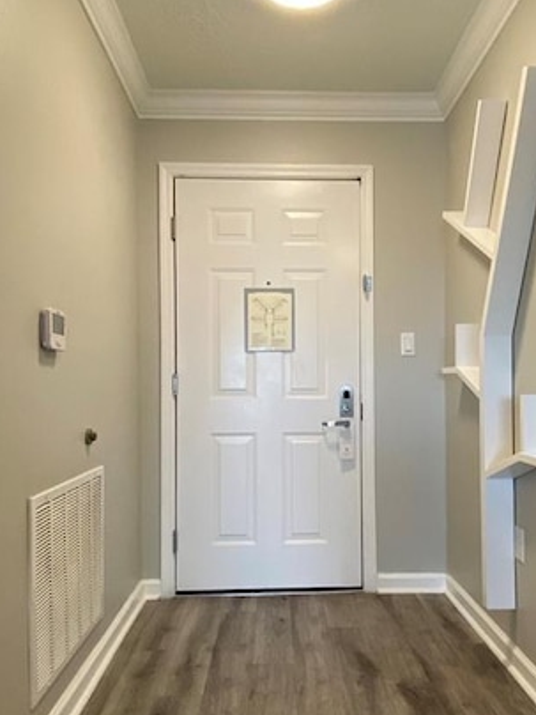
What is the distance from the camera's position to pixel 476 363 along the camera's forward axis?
94.8 inches

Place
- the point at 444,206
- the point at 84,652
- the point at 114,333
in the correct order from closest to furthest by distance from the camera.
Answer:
the point at 84,652 < the point at 114,333 < the point at 444,206

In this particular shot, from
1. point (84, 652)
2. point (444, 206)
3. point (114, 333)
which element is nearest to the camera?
point (84, 652)

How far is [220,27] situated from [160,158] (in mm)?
746

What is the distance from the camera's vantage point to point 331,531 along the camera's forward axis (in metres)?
3.01

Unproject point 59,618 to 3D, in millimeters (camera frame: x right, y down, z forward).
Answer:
(-586, 744, 1805)

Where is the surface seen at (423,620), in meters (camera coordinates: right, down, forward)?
(0.66, 1.12, 2.61)

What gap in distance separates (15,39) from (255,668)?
203cm

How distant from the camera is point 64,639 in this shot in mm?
1838

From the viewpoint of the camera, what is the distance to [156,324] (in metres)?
3.06

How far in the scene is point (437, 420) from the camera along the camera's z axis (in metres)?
3.02

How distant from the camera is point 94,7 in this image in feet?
7.41

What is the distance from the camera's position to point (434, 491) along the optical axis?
9.83 feet

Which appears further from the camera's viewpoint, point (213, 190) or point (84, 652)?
point (213, 190)

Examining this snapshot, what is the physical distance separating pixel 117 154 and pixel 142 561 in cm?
180

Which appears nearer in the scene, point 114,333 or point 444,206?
point 114,333

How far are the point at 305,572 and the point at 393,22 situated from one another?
2381 millimetres

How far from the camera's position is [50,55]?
1.87m

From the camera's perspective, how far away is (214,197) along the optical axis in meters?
3.09

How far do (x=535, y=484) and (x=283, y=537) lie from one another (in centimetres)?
140

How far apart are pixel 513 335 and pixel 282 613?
5.10 ft

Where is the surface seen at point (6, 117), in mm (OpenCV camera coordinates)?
(-602, -551, 1539)

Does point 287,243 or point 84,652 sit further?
point 287,243
